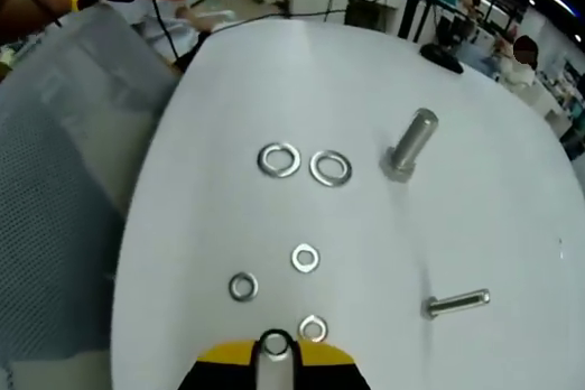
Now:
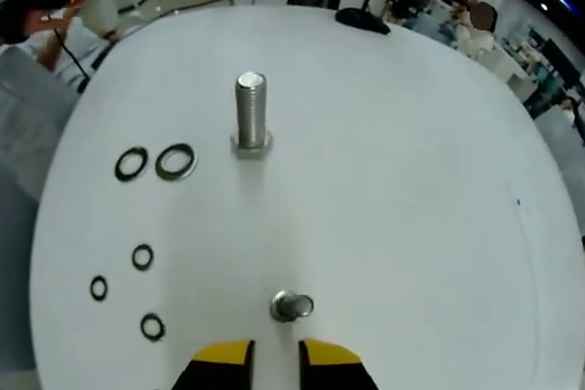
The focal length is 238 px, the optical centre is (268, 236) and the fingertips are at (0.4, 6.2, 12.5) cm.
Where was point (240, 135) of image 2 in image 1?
[394, 156]
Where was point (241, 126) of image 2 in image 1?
[399, 149]
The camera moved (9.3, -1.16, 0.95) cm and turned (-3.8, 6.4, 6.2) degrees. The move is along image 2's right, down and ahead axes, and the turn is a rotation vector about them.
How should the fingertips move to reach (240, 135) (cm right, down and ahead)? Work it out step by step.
Match in image 1: (394, 156)
Lens distortion: too large to triangulate
Depth by eye ≈ 15.9 cm
Right of the camera ≈ -2.0 cm
Down from the camera ≈ -7.3 cm
Offset = (right, down, depth) - fingertips = (-2.0, -7.3, 15.9) - (0.4, 6.2, 12.5) = (-2.4, -13.5, 3.4) cm
If I closed now, would that point be between the fingertips? no
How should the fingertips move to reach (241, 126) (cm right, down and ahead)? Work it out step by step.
Match in image 1: (399, 149)
Lens distortion: too large to triangulate
Depth by eye ≈ 14.9 cm
Right of the camera ≈ -1.8 cm
Down from the camera ≈ -7.5 cm
Offset = (right, down, depth) - fingertips = (-1.8, -7.5, 14.9) - (0.4, 6.2, 12.5) = (-2.2, -13.7, 2.4) cm
If I closed now, would that point be between the fingertips? no
